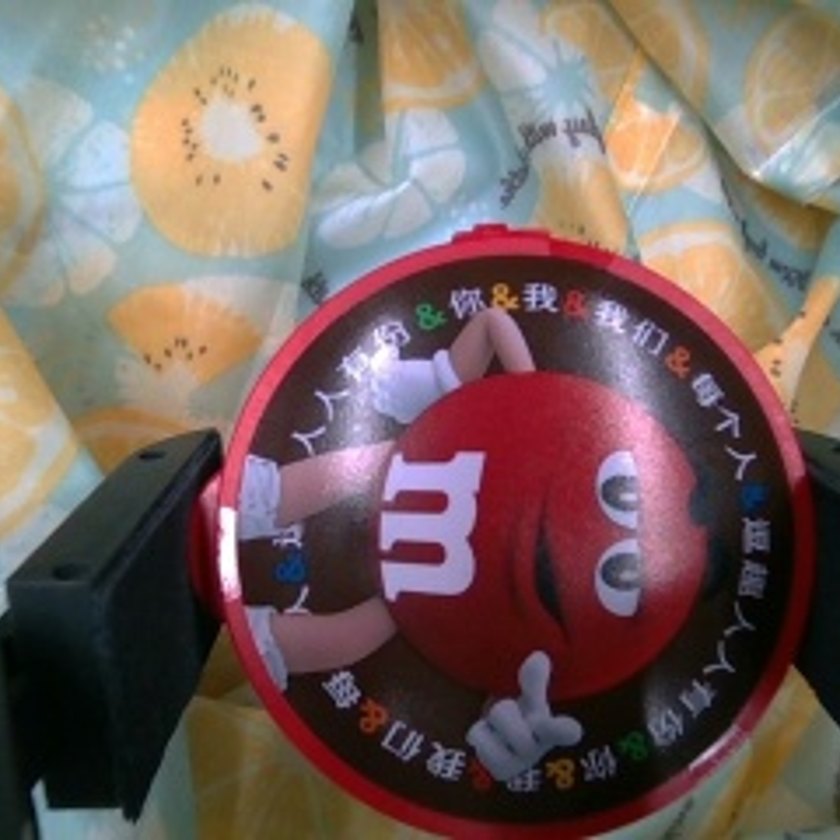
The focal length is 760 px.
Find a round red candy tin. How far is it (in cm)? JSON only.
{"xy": [519, 544], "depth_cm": 7.9}
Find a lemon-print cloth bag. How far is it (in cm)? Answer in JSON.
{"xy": [85, 183], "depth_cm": 14.9}
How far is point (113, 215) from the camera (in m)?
0.149
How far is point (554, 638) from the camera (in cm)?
8.0
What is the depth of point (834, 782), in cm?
12.9
